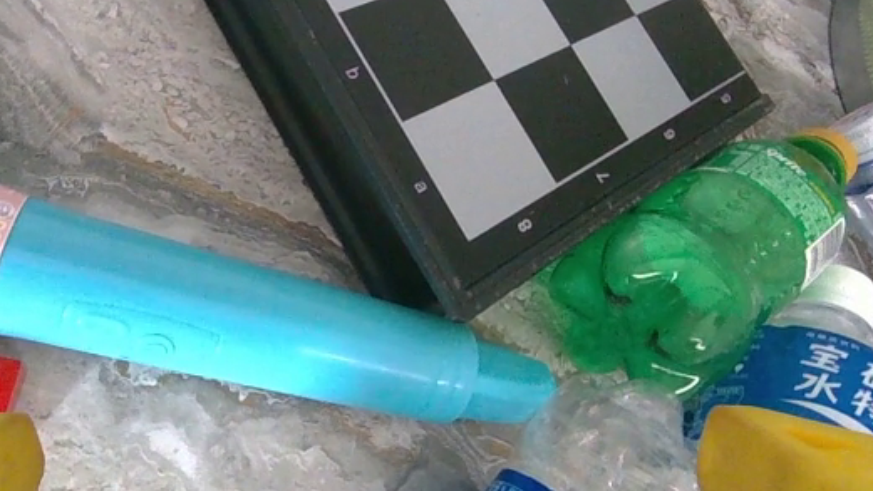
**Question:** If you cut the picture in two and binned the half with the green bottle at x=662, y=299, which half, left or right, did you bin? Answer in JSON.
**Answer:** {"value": "right"}

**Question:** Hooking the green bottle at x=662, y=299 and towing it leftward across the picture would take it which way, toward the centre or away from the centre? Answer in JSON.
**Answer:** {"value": "toward the centre"}

